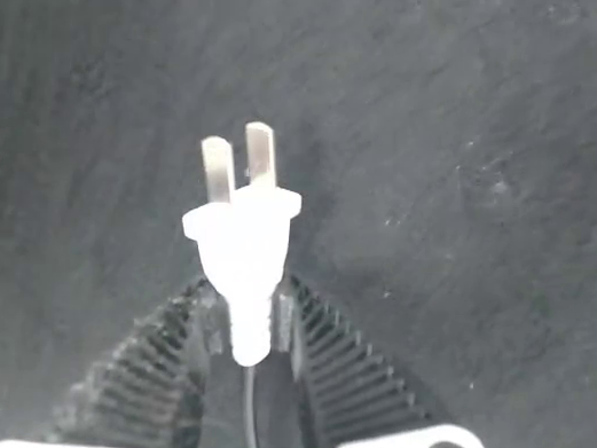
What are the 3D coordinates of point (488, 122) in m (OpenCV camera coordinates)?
(0.048, -0.026, 0.135)

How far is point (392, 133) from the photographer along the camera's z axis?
0.132 m

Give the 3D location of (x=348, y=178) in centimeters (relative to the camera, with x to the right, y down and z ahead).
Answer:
(1.3, -1.2, 13.4)

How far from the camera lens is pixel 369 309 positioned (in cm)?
14.3

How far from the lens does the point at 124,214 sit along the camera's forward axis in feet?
0.425

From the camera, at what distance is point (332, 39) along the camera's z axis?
12.5 centimetres

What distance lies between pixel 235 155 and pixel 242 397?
6.7 cm

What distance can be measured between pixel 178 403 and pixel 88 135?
70 millimetres

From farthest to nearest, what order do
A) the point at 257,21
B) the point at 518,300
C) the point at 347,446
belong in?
the point at 518,300
the point at 257,21
the point at 347,446

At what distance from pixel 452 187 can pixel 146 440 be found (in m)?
0.096

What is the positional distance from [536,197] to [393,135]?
4.3 cm

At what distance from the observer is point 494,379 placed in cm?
15.3

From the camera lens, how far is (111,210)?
0.423ft

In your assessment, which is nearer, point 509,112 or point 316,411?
point 316,411

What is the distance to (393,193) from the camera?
0.446 ft

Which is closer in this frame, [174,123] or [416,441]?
[416,441]

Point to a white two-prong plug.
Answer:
(240, 251)

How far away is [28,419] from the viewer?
140 millimetres
